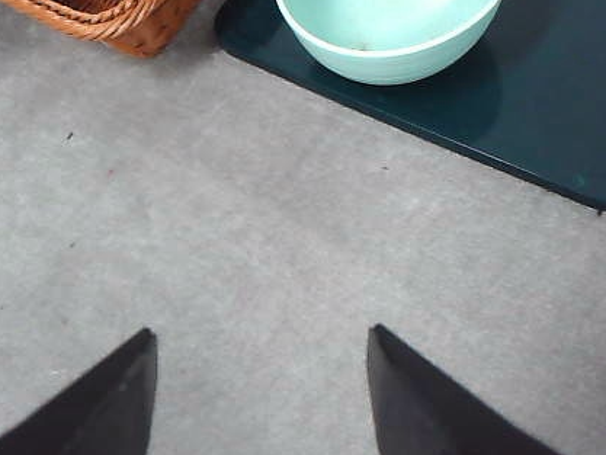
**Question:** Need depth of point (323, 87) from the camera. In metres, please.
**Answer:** 0.38 m

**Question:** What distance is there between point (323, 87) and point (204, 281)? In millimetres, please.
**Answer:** 131 mm

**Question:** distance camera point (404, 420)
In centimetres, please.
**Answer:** 10 cm

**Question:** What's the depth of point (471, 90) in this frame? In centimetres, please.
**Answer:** 36 cm

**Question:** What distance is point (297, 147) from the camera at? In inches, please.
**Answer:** 14 in

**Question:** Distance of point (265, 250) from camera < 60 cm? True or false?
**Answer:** True

